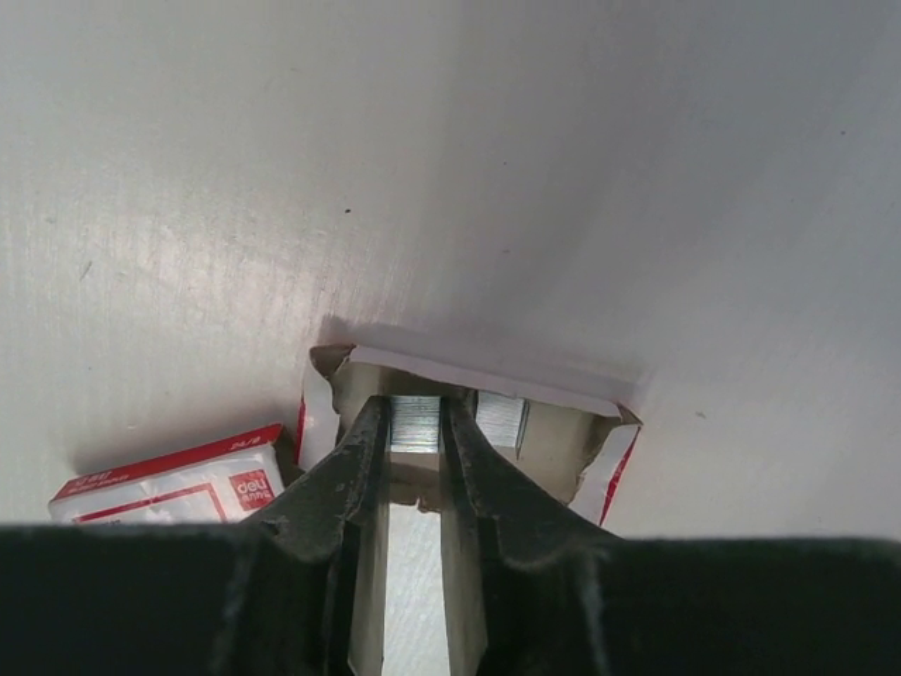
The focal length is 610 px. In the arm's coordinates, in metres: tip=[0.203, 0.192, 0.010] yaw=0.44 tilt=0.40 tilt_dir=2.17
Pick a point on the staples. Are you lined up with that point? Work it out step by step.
Staples: at (414, 426)
Going straight down, the gripper lands at: (416, 408)
Gap right in the image ≈ 0.000 m
Gap up in the image ≈ -0.002 m
Image right, in the arm's axes = (cos(yaw), sin(yaw)) = (cos(0.44), sin(0.44)) = (0.905, 0.426)
Image up, in the arm's axes = (-sin(yaw), cos(yaw)) = (-0.426, 0.905)
Move = gap right × image right + gap up × image up = 0.000 × (0.905, 0.426) + (-0.002) × (-0.426, 0.905) = (0.001, -0.002) m
Goal = tip + move = (0.203, 0.192) + (0.001, -0.002) = (0.204, 0.190) m
Length of the move = √(0.001² + (-0.002)²) = 0.002 m
Lined up (within 0.02 m)? 0.002 < 0.02, so yes
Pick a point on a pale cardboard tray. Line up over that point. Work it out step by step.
Pale cardboard tray: at (556, 452)
Going straight down, the gripper lands at: (416, 408)
Gap right in the image ≈ 0.035 m
Gap up in the image ≈ -0.010 m
Image right, in the arm's axes = (cos(yaw), sin(yaw)) = (cos(0.44), sin(0.44)) = (0.905, 0.426)
Image up, in the arm's axes = (-sin(yaw), cos(yaw)) = (-0.426, 0.905)
Move = gap right × image right + gap up × image up = 0.035 × (0.905, 0.426) + (-0.010) × (-0.426, 0.905) = (0.036, 0.006) m
Goal = tip + move = (0.203, 0.192) + (0.036, 0.006) = (0.239, 0.198) m
Length of the move = √(0.036² + 0.006²) = 0.036 m
Lined up before the move (within 0.02 m)? 0.036 ≥ 0.02, so no
